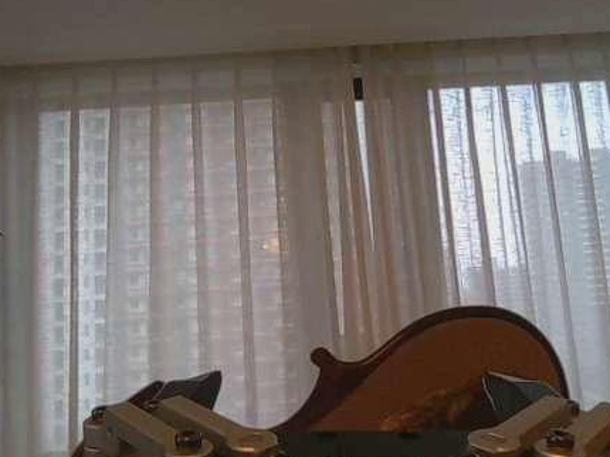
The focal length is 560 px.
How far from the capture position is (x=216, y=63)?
8.671 ft

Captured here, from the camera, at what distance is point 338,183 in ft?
8.283

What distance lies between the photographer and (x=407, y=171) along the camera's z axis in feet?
8.334

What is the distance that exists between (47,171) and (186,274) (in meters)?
0.810

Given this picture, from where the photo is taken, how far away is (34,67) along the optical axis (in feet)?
8.669

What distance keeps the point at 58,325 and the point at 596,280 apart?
2365 millimetres

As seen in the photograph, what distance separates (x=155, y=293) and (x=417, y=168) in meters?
1.301

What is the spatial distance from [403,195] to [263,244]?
26.50 inches

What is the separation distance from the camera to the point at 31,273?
248.7 centimetres

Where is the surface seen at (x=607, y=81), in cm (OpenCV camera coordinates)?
(142.1, -68.9, 256.0)

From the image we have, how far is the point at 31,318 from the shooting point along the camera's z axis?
244.6cm

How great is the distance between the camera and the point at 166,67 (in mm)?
2645

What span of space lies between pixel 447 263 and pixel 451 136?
589mm

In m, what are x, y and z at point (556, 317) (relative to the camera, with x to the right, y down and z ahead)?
(1.104, 0.388, 2.361)

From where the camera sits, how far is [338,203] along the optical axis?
250.7cm

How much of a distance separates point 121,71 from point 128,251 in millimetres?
854

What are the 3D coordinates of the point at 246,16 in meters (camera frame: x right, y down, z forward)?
(-0.219, -0.798, 2.135)

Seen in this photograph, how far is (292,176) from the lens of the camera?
253.4 centimetres
